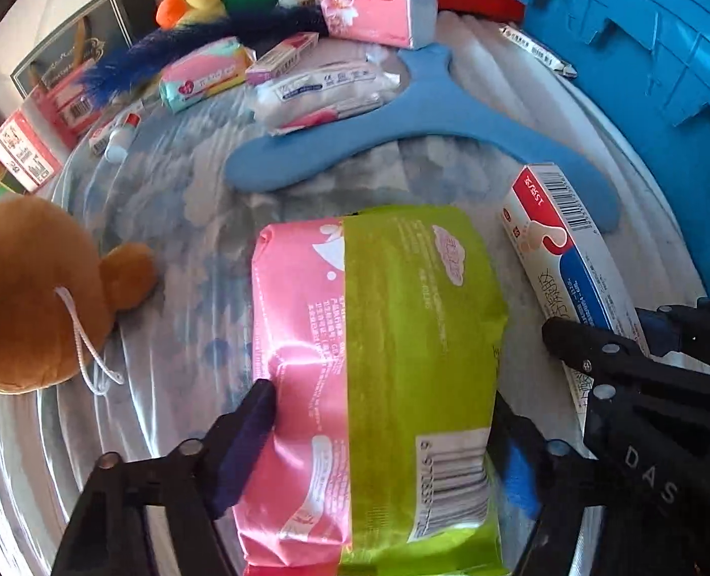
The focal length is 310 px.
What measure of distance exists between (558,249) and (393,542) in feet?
0.414

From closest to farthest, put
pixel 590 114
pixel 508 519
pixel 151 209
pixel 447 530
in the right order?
pixel 447 530 < pixel 508 519 < pixel 151 209 < pixel 590 114

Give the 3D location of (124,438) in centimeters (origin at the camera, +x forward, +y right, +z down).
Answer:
(11.3, -12.1, 7.5)

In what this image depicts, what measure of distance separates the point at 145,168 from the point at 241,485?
0.237m

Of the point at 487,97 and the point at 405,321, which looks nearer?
the point at 405,321

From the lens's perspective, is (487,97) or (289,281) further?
(487,97)

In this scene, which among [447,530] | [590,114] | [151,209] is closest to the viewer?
[447,530]

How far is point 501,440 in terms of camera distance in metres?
0.074

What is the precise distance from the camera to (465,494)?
0.070m

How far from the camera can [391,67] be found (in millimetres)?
226

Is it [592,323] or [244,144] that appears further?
[244,144]

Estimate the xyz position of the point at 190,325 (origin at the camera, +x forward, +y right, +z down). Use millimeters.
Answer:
(138, -81, 18)

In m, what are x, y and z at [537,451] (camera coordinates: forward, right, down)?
(0.062, 0.047, 0.042)

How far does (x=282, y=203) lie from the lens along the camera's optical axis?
164mm

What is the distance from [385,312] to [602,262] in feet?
0.320

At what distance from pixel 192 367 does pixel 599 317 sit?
17.9 cm

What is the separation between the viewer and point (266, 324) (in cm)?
9.4

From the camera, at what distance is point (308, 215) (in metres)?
0.160

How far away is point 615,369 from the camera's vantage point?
68 mm

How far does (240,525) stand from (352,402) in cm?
6.8

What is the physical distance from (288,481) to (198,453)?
31 mm

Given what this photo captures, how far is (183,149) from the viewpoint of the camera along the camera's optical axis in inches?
7.72

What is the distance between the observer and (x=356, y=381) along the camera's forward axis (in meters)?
0.076
